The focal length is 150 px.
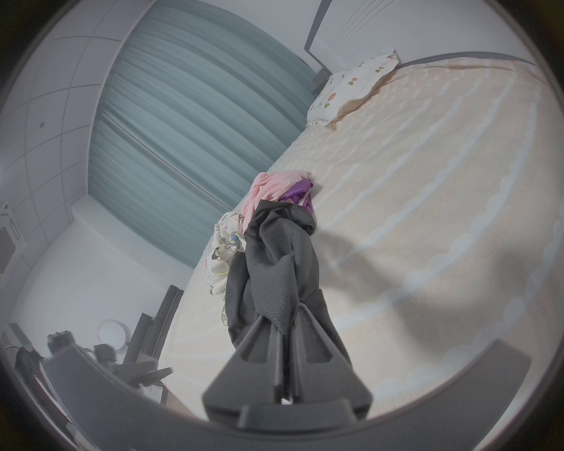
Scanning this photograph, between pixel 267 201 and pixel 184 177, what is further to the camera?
pixel 184 177

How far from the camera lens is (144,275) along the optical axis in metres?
2.017

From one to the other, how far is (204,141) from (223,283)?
5.288 ft

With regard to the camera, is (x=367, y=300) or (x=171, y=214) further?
(x=171, y=214)

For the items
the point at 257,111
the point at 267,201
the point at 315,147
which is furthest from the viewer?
the point at 257,111

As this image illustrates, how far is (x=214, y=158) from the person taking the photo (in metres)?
1.482

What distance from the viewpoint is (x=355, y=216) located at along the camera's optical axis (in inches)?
8.46

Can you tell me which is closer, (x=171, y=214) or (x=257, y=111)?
(x=257, y=111)

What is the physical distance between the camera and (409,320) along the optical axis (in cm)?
9.3

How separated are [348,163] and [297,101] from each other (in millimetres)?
1362

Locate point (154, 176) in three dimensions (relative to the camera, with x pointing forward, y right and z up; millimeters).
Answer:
(1545, -1613, 634)

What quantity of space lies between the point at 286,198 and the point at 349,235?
179mm

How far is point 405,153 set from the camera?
0.189 metres

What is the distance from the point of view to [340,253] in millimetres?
202

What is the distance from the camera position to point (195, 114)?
1195mm

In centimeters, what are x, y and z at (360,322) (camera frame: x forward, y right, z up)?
(12.8, 8.0, -9.7)

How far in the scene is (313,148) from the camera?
560 millimetres

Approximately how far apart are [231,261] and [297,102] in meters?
1.542

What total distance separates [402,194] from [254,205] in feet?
0.989

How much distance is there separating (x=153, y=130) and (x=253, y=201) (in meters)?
1.906

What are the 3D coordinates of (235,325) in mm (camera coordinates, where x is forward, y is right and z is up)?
(228, -79, -170)

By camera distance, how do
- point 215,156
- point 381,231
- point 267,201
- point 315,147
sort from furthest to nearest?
point 215,156, point 315,147, point 267,201, point 381,231

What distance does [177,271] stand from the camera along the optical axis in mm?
2365
